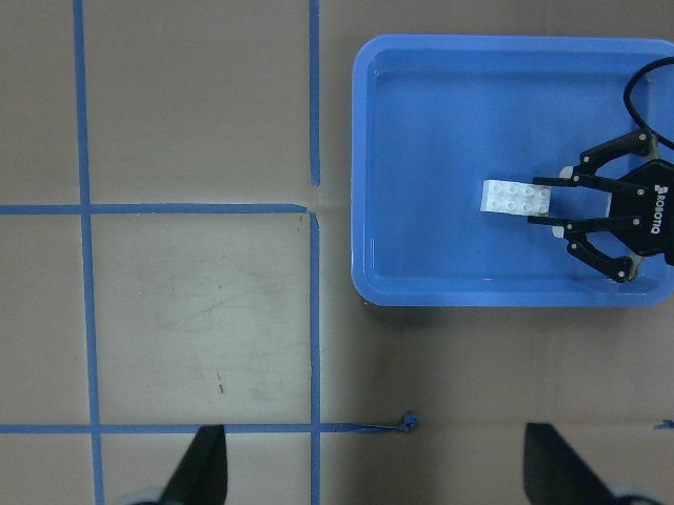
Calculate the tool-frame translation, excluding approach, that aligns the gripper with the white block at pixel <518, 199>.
16.5 centimetres to the right, 7.5 centimetres up
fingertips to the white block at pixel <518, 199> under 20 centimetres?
No
